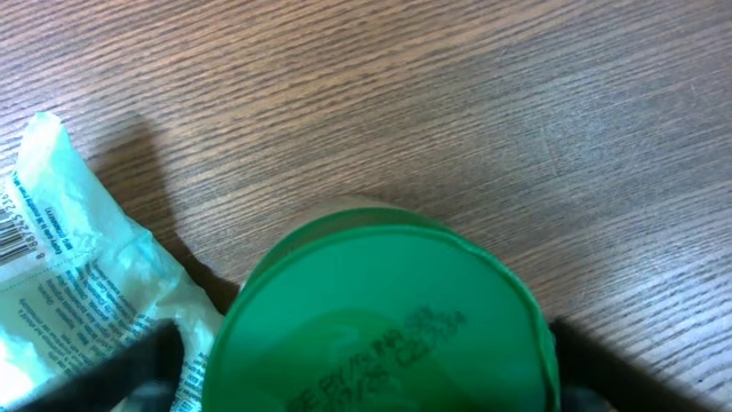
(1) In a camera frame with z pointing forward, is the z-offset from the teal packet at (x=93, y=279) to the green lid positive or negative?
Solution: negative
(2) If the robot pushed the teal packet at (x=93, y=279) sideways toward the green lid, would it push to the left or right, as seen by the camera?
Solution: right
(3) If a wipe transition reveals the image starting from the right edge, is the gripper revealed after or before the teal packet at (x=93, y=279)?
Solution: before
(4) With a depth crop keeping only points farther than some threshold, which of the teal packet at (x=93, y=279) or the green lid could be kept while the other is removed?
Solution: the teal packet
